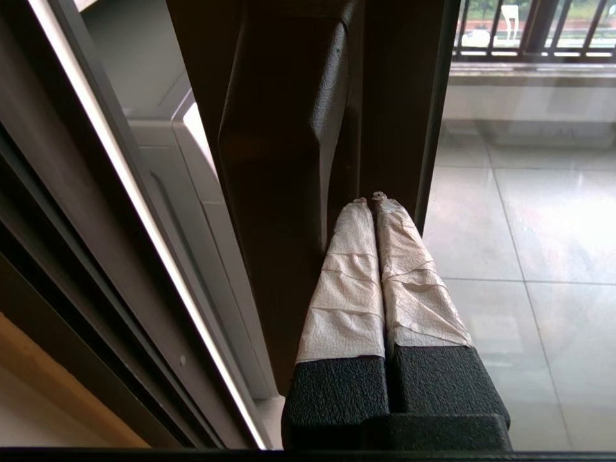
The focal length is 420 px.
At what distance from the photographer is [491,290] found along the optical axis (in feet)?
4.438

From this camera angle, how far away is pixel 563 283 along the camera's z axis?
1341 mm

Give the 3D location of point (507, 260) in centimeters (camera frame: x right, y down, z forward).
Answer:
(70.7, 10.6, 143.2)

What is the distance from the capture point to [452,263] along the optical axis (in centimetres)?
144.4

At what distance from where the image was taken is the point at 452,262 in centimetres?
144.8

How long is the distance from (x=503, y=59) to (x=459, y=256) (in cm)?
109.5

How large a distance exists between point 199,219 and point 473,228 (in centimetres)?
123.5

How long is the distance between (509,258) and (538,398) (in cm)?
50.5

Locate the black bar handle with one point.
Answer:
(282, 161)

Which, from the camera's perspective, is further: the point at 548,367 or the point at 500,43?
the point at 500,43

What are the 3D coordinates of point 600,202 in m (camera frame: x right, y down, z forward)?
(1.163, -0.114, 1.575)

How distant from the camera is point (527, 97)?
1820 millimetres

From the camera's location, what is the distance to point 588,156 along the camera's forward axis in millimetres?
1751

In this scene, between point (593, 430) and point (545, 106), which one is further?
point (545, 106)

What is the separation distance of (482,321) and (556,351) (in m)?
0.221

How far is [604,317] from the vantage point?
4.082 feet

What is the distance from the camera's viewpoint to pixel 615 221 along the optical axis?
4.940ft

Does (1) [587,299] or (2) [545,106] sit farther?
(2) [545,106]
